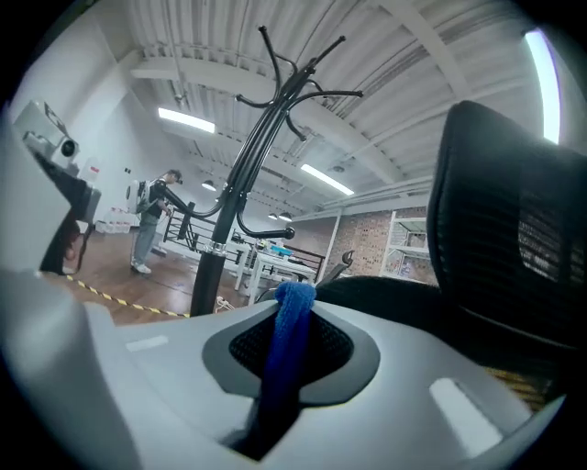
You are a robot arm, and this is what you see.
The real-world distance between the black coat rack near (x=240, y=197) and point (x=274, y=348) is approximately 0.26 m.
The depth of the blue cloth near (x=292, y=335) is 0.08 m.
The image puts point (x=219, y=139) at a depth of 2.94 m.
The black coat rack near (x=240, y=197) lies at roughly 0.26 m from the camera.
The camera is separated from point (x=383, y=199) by 2.97 m.
